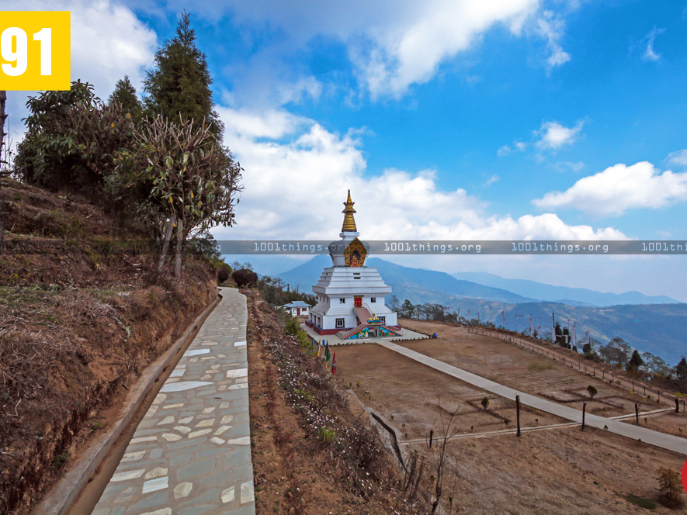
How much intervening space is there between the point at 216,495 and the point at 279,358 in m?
4.77

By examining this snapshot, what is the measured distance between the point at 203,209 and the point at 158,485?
35.7 feet

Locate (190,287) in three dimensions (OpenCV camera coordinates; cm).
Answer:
(-545, 109, 1208)

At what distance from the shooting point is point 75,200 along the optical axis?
12269 millimetres

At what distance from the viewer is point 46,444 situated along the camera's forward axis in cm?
335

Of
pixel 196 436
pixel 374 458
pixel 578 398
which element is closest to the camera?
pixel 196 436

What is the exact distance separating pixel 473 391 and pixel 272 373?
1198 cm

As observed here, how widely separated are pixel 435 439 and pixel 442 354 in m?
13.9

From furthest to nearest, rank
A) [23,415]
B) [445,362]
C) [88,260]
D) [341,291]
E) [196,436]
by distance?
[341,291], [445,362], [88,260], [196,436], [23,415]

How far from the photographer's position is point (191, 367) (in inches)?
267

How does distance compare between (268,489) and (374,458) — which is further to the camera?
(374,458)

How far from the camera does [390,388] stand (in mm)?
15437

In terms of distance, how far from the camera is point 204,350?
8.01 meters

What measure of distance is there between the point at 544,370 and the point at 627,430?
825 centimetres

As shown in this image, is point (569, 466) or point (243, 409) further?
point (569, 466)

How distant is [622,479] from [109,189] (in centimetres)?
1854

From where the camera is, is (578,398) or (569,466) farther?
(578,398)

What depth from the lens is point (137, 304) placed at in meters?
6.95

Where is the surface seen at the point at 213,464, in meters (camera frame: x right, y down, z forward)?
(-1.43, 2.31, 3.72)

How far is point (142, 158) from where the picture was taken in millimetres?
11027

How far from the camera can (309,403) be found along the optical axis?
19.7 feet

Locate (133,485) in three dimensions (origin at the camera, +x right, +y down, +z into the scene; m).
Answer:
(-2.09, 2.29, 3.39)

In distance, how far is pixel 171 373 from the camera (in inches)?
256
